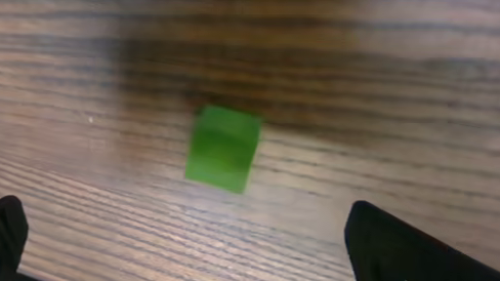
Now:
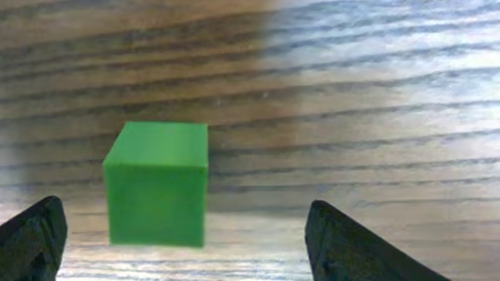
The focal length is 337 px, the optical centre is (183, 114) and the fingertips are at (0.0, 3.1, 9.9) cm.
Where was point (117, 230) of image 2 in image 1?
[189, 170]
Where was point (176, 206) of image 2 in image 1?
[232, 163]
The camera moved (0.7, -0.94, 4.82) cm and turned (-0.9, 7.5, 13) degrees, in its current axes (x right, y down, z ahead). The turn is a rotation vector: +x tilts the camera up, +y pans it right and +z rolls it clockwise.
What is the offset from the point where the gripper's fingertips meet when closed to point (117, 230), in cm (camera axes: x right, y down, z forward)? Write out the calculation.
In image 1: (189, 170)
Lens distortion: small
Corrected for the turn = (189, 170) rotated by (0.9, -7.5, -13) degrees = (157, 167)
Parallax in y = 167 − 230 = -63 px
Pixels from centre = 167 − 114 = 53 px
Depth = (focal length × move down − pixels from centre × move ahead) / parallax = (337 × (-0.94) − 53 × 4.82) / (-63) = (-316.78 − 255.46) / (-63) = -572.24 / (-63) = 9.1 cm
Right of the camera = (x − centre x) × depth / focal length = (117 − 183) × 9.1 / 337 = -1.8 cm
Down from the camera = (y − centre y) × depth / focal length = (230 − 114) × 9.1 / 337 = 3.1 cm
Offset = (right, down, depth) − fingertips = (-1.8, 3.1, 9.1) − (0.0, 3.1, 9.9) = (-1.8, 0.0, -0.8) cm
Between the fingers? yes
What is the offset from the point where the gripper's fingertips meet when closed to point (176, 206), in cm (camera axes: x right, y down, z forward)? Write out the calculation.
In image 1: (232, 163)
Lens distortion: small
Corrected for the turn = (232, 163) rotated by (0.9, -7.5, -13) degrees = (197, 150)
Parallax in y = 150 − 206 = -56 px
Pixels from centre = 150 − 114 = 36 px
Depth = (focal length × move down − pixels from centre × move ahead) / parallax = (337 × (-0.94) − 36 × 4.82) / (-56) = (-316.78 − 173.52) / (-56) = -490.3 / (-56) = 8.8 cm
Right of the camera = (x − centre x) × depth / focal length = (176 − 183) × 8.8 / 337 = -0.2 cm
Down from the camera = (y − centre y) × depth / focal length = (206 − 114) × 8.8 / 337 = 2.4 cm
Offset = (right, down, depth) − fingertips = (-0.2, 2.4, 8.8) − (0.0, 3.1, 9.9) = (-0.2, -0.7, -1.1) cm
Between the fingers? maybe
